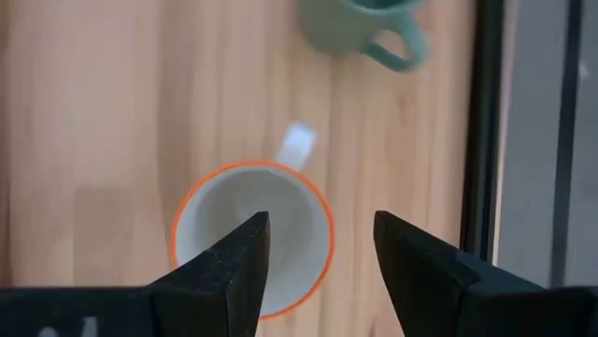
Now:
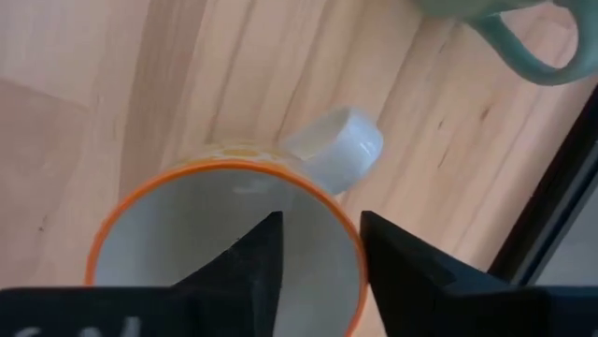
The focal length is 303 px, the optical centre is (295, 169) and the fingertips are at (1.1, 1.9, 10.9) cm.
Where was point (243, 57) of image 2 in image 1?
[225, 112]
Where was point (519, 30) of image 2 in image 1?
[386, 46]
